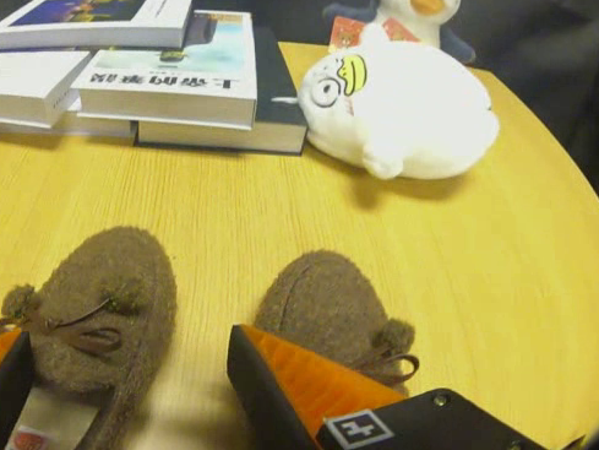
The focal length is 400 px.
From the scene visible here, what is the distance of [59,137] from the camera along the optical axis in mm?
338

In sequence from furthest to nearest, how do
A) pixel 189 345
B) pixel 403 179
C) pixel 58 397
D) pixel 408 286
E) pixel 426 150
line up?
pixel 403 179 > pixel 426 150 > pixel 408 286 > pixel 189 345 > pixel 58 397

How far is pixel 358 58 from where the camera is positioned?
0.35 metres

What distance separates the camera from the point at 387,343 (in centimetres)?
20.4

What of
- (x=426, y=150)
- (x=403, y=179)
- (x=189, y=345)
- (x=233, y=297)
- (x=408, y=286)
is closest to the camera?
(x=189, y=345)

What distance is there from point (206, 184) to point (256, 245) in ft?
0.27

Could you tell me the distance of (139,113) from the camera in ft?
1.06

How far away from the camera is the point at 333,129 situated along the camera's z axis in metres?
0.36

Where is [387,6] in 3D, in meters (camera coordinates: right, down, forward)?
(0.129, -0.268, 0.396)

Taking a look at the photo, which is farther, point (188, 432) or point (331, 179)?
point (331, 179)

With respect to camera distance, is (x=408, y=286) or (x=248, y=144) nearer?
(x=408, y=286)

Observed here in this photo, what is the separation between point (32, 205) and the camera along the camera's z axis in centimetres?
27.7

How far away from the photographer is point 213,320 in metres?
0.26

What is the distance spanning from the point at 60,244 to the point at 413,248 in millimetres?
285

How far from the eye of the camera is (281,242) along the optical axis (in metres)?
0.31

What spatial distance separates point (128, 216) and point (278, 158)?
6.15 inches

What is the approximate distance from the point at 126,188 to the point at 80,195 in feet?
0.13

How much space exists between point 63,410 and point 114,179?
0.737ft

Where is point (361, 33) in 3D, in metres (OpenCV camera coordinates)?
(0.090, -0.234, 0.407)

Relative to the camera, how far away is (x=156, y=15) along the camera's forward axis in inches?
14.62

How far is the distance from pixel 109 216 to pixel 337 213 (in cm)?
18.9

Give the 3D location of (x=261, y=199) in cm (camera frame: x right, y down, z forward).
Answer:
(-3.2, -2.5, 33.8)

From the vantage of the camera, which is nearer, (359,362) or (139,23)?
(359,362)
